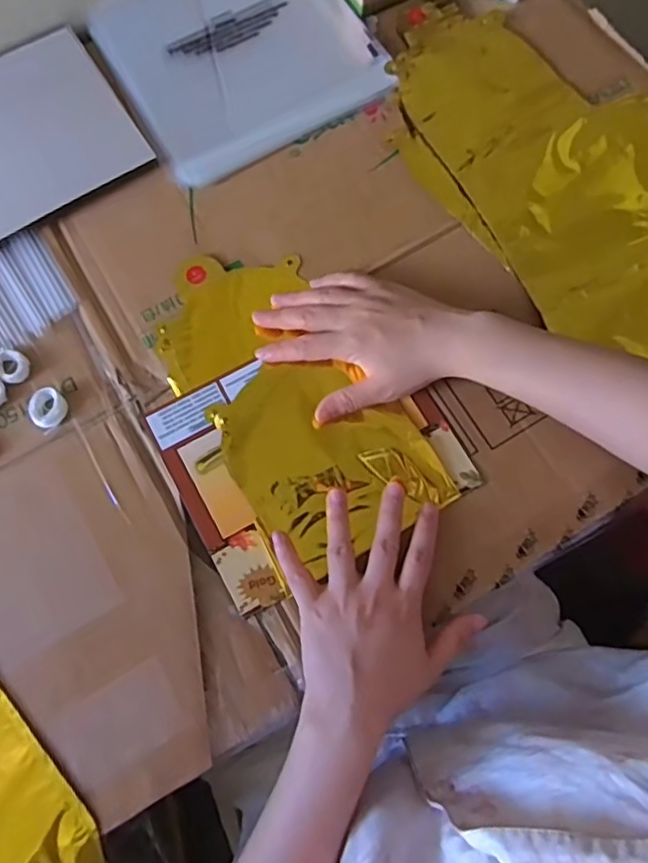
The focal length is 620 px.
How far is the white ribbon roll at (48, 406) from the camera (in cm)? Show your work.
Edges: (48, 386), (48, 431)
Physical span ≈ 3.2 cm
Span in the image = 431 − 386 = 45 px
Distance from the camera = focal length × physical span / span in the image = 620 × 3.2 / 45 = 44.1 cm
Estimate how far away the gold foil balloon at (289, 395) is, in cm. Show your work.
Edges: (186, 265), (369, 549)
Physical span ≈ 25.4 cm
Span in the image = √((369 − 186)² + (549 − 265)²) = 338 px
Distance from the camera = focal length × physical span / span in the image = 620 × 25.4 / 338 = 46.6 cm
